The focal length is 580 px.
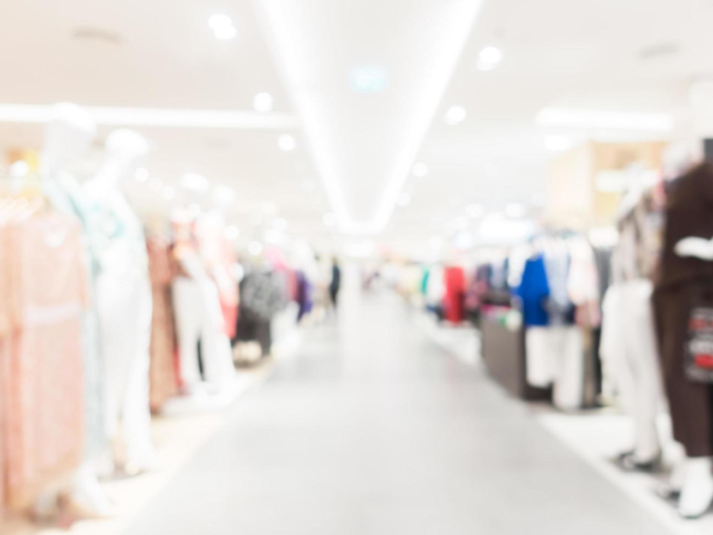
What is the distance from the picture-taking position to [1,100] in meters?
5.69

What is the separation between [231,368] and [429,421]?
1725mm

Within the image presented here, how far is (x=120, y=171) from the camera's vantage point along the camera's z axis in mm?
2656

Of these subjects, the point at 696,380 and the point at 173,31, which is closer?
the point at 696,380

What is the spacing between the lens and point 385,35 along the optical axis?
16.3 feet

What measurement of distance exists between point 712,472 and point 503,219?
13543 mm

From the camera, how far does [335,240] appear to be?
88.9 ft

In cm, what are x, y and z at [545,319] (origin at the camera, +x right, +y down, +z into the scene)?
(138, 38, 420)

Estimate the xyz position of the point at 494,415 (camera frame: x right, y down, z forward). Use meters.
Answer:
(0.99, 1.06, 4.14)

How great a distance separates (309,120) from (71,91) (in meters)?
2.74

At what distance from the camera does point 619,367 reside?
2.90 meters

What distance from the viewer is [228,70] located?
190 inches

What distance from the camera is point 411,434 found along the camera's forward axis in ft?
11.8

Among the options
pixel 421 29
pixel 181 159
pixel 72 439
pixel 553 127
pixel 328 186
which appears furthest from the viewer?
pixel 328 186

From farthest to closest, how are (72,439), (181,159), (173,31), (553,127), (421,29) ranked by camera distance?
(181,159)
(553,127)
(421,29)
(173,31)
(72,439)

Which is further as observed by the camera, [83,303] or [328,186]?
[328,186]

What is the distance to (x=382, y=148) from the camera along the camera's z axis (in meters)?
8.91

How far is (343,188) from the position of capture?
43.2 feet

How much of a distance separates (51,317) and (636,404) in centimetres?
265

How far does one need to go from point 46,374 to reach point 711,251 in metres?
2.56

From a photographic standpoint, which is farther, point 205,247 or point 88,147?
point 205,247

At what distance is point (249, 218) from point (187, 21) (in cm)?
1287

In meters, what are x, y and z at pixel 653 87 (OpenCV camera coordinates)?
(2.68, -1.63, 5.20)
